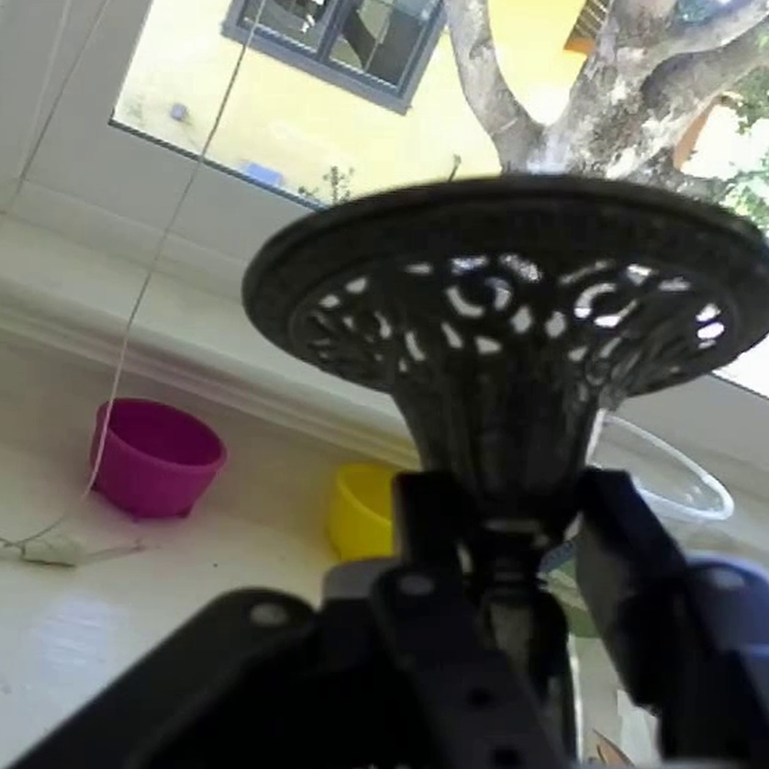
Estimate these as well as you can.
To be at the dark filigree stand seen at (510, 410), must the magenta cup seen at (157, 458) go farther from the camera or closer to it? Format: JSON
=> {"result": "closer"}
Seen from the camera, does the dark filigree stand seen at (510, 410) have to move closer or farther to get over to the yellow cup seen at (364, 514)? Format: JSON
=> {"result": "farther"}
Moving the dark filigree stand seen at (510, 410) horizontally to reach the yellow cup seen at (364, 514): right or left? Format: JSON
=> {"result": "left"}
